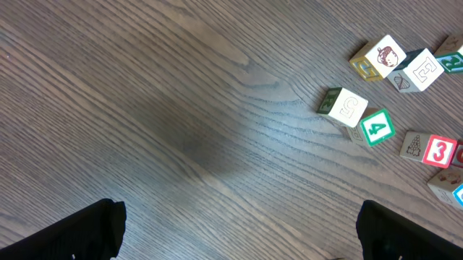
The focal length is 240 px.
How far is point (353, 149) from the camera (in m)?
0.262
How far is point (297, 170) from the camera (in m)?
0.261
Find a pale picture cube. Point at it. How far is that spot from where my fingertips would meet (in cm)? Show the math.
Where the fingertips would meet: at (229, 213), depth ~ 9.5 cm
Pale picture cube: at (420, 69), depth ~ 22.5 cm
Ahead = object depth - fingertip depth = 22.5 - 9.5 = 13.0 cm
Right of the fingertips ~ 18.4 cm
Down from the fingertips ~ -9.3 cm
Straight-line distance = sqrt(ahead**2 + right**2 + down**2) = sqrt(13.0**2 + 18.4**2 + (-9.3)**2) = 24.4 cm
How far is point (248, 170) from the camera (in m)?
0.258
